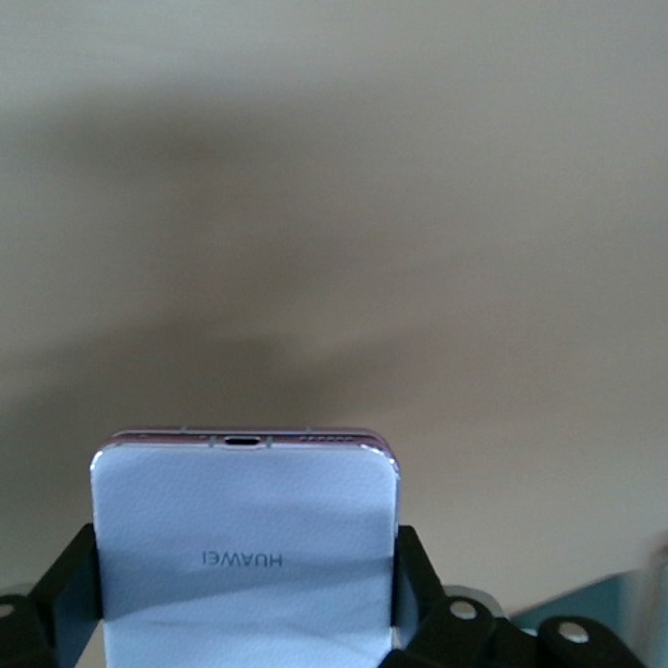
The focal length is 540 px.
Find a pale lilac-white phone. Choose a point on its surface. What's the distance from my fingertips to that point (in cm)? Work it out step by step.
Where the fingertips would meet: at (248, 543), depth ≈ 16.4 cm
Pale lilac-white phone: at (245, 542), depth ≈ 13.2 cm
Ahead = object depth - fingertip depth = 13.2 - 16.4 = -3.2 cm
Right of the fingertips ≈ 0.1 cm
Down from the fingertips ≈ -1.3 cm
Distance = √(ahead² + right² + down²) = √((-3.2)² + 0.1² + (-1.3)²) = 3.5 cm
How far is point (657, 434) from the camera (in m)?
0.314
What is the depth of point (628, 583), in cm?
37.5
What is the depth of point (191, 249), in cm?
21.5
